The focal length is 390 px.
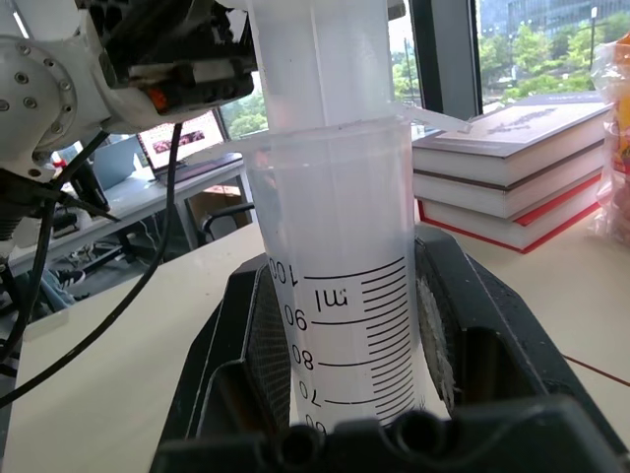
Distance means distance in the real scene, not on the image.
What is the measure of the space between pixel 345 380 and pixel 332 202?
0.134 feet

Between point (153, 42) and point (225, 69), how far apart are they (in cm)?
3.6

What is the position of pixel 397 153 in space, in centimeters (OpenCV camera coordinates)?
(1.7, -1.6, 7.6)

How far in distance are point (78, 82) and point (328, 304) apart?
0.639 feet

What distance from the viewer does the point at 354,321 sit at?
82mm

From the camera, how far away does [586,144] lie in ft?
1.217

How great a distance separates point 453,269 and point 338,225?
0.023 metres

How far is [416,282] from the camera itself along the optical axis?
0.085 meters

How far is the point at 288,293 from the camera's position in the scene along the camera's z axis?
0.274ft

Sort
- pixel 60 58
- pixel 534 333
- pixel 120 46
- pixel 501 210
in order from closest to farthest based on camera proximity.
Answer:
pixel 534 333 < pixel 120 46 < pixel 60 58 < pixel 501 210

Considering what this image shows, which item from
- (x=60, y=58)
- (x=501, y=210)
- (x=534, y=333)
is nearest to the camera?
(x=534, y=333)

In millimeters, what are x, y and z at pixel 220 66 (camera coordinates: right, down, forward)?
(-36, -70, 158)

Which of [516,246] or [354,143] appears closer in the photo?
[354,143]

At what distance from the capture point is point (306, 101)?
0.241 feet

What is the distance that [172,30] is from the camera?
0.414 feet

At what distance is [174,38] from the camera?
131mm

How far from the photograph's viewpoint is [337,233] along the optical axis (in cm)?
7.5

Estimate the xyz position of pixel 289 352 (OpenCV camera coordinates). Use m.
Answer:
(-0.005, 0.027, 0.089)

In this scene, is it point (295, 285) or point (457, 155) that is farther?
point (457, 155)

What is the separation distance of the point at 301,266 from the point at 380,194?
21mm

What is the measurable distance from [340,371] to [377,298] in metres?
0.020

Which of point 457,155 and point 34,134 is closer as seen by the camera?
point 34,134

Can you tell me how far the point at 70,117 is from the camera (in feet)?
0.672
